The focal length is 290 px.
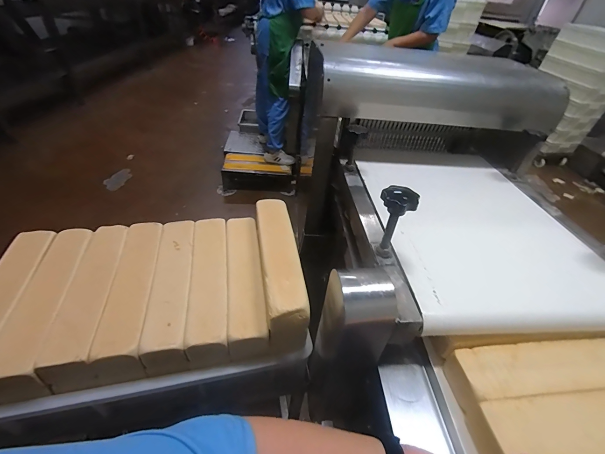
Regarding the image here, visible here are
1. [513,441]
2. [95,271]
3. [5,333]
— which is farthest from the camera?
[95,271]

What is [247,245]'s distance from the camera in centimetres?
71.0

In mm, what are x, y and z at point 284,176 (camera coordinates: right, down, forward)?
(-129, -373, 2167)

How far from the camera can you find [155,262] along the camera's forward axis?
663 mm

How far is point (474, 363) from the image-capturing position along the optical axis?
0.447 m

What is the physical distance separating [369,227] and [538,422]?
1.226ft

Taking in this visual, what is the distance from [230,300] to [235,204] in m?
1.587

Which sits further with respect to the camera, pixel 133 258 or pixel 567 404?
pixel 133 258

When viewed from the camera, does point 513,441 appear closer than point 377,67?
Yes

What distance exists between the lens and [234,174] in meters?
2.216

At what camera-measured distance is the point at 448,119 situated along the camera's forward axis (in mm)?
796

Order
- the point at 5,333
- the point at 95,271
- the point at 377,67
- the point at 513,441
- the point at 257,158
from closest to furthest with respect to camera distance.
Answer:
1. the point at 513,441
2. the point at 5,333
3. the point at 95,271
4. the point at 377,67
5. the point at 257,158

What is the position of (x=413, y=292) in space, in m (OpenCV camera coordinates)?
(0.180, 0.107, 0.478)

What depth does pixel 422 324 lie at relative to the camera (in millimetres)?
449

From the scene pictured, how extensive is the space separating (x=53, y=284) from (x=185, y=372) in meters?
0.324

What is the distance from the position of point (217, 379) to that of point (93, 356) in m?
0.219

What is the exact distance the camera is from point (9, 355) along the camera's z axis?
47.7cm

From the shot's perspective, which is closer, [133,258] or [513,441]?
[513,441]

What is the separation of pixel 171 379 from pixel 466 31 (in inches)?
109.98

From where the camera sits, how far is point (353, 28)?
5.338 ft

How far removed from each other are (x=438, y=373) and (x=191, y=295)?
475 mm

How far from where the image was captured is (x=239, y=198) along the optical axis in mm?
2158

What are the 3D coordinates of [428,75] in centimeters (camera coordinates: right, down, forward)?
(31.5, -37.8, 73.6)
